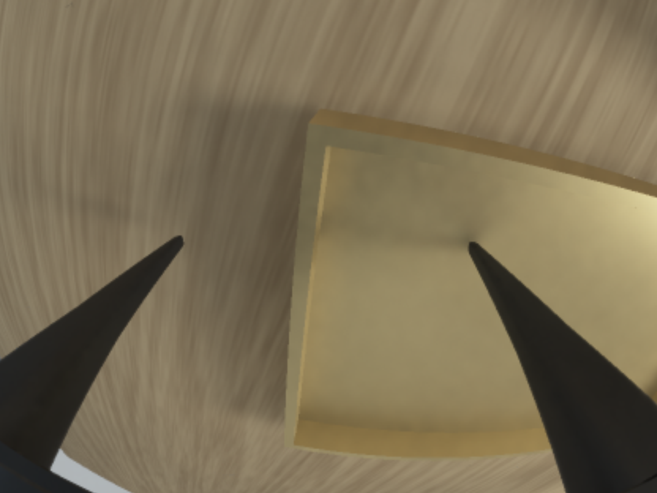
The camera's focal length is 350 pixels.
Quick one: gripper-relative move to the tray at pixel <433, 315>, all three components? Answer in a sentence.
Along the gripper's own axes, the tray at pixel <433, 315> is offset from the fingertips by 1.6 in right, 1.3 in down and 0.1 in forward.
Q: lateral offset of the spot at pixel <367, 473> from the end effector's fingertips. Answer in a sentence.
The left-right offset of the spot at pixel <367, 473> with respect to the end effector is 0.9 in right.
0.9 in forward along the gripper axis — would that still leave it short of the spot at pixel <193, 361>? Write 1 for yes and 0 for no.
0
